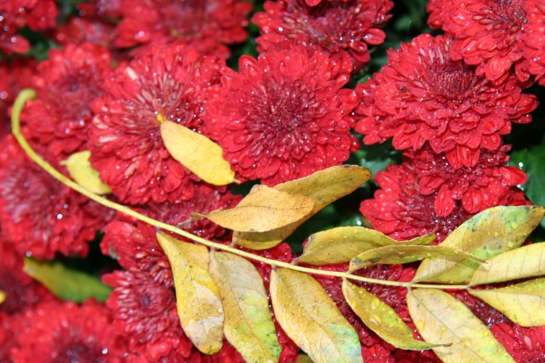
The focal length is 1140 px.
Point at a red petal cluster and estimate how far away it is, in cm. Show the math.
Position in the image: (283, 115)
Opposite edges: (207, 129), (356, 101)
Apparent size = sqrt((356 - 207)^2 + (129 - 101)^2) = 152 px
True size ≈ 4.4 cm
Distance from the camera = focal length * true size / apparent size = 1140 * 4.4 / 152 = 33.0 cm
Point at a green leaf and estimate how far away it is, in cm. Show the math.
Position in the image: (66, 281)
Opposite edges: (24, 266), (108, 296)
Apparent size = sqrt((108 - 24)^2 + (296 - 266)^2) = 89 px
True size ≈ 3.1 cm
Distance from the camera = focal length * true size / apparent size = 1140 * 3.1 / 89 = 39.7 cm
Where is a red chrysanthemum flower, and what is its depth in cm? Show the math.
Position in the image: (438, 104)
Opposite edges: (357, 89), (530, 118)
Apparent size = sqrt((530 - 357)^2 + (118 - 89)^2) = 175 px
True size ≈ 4.9 cm
Distance from the camera = focal length * true size / apparent size = 1140 * 4.9 / 175 = 31.9 cm
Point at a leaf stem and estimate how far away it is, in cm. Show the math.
Position in the image: (173, 228)
Opposite edges: (11, 130), (461, 288)
Apparent size = sqrt((461 - 11)^2 + (288 - 130)^2) = 477 px
True size ≈ 14.9 cm
Distance from the camera = focal length * true size / apparent size = 1140 * 14.9 / 477 = 35.6 cm
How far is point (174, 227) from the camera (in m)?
0.329
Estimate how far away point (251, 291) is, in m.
0.319
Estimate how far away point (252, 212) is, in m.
0.314
